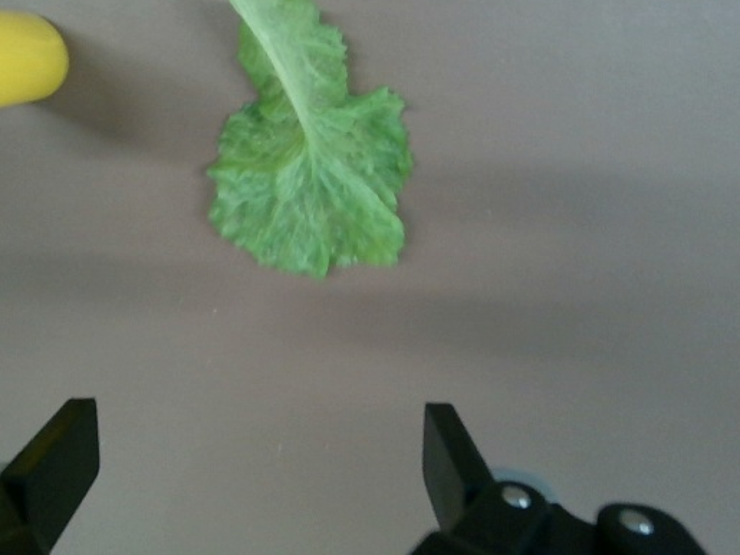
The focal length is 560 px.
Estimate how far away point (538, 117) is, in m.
0.312
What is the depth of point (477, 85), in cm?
30.8
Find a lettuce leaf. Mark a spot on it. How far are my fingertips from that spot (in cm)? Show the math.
Where the fingertips would meet: pixel (265, 414), depth: about 16.4 cm
Lettuce leaf: pixel (313, 166), depth: about 30.1 cm
Forward = object depth - fingertip depth = 30.1 - 16.4 = 13.7 cm
Right of the fingertips: about 1.7 cm
Down from the fingertips: about -8.5 cm
Straight-line distance = sqrt(forward^2 + right^2 + down^2) = sqrt(13.7^2 + 1.7^2 + (-8.5)^2) = 16.2 cm
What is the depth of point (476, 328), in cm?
34.9
